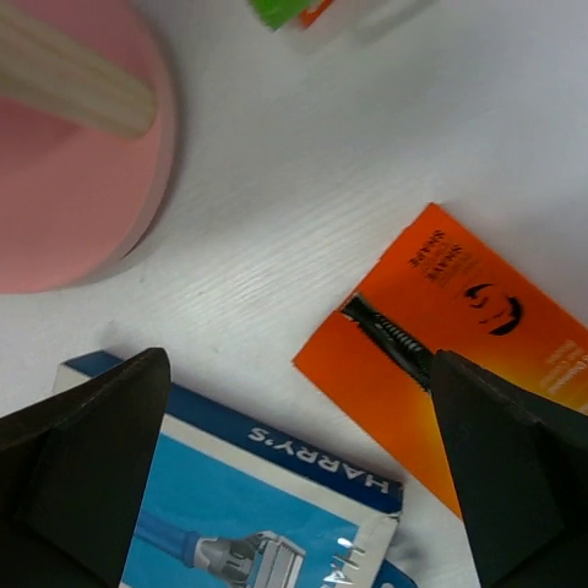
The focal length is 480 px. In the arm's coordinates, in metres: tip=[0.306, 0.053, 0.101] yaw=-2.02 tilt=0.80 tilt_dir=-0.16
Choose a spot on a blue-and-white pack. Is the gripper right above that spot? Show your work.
Blue-and-white pack: at (266, 511)
Where the gripper would land: (338, 317)
Error right in the image ≈ -0.032 m
Error up in the image ≈ -0.095 m
Image right, in the arm's axes = (cos(yaw), sin(yaw)) = (cos(-2.02), sin(-2.02)) = (-0.434, -0.901)
Image up, in the arm's axes = (-sin(yaw), cos(yaw)) = (0.901, -0.434)
Move = error right · image right + error up · image up = -0.032 · (-0.434, -0.901) + (-0.095) · (0.901, -0.434) = (-0.072, 0.070) m
Target = tip + move = (0.306, 0.053) + (-0.072, 0.070) = (0.234, 0.123) m
Length of the move = √((-0.072)² + 0.070²) = 0.100 m
Lined up (within 0.02 m)? 0.100 ≥ 0.02, so no
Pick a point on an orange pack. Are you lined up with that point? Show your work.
Orange pack: at (440, 288)
Where the gripper would land: (338, 317)
Error right in the image ≈ 0.044 m
Error up in the image ≈ 0.015 m
Image right, in the arm's axes = (cos(yaw), sin(yaw)) = (cos(-2.02), sin(-2.02)) = (-0.434, -0.901)
Image up, in the arm's axes = (-sin(yaw), cos(yaw)) = (0.901, -0.434)
Move = error right · image right + error up · image up = 0.044 · (-0.434, -0.901) + 0.015 · (0.901, -0.434) = (-0.006, -0.046) m
Target = tip + move = (0.306, 0.053) + (-0.006, -0.046) = (0.300, 0.007) m
Length of the move = √((-0.006)² + (-0.046)²) = 0.046 m
Lined up (within 0.02 m)? 0.046 ≥ 0.02, so no
